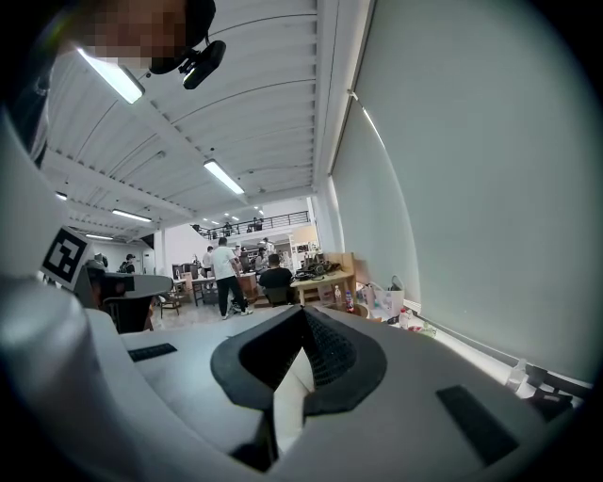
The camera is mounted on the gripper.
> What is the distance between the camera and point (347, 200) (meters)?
2.063 meters
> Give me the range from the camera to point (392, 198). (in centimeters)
101.6 centimeters
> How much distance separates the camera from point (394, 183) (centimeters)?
94.4 centimeters
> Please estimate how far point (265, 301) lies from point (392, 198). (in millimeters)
3295 millimeters
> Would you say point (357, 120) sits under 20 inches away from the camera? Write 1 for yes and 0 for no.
0
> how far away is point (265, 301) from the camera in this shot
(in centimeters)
317.8 centimeters
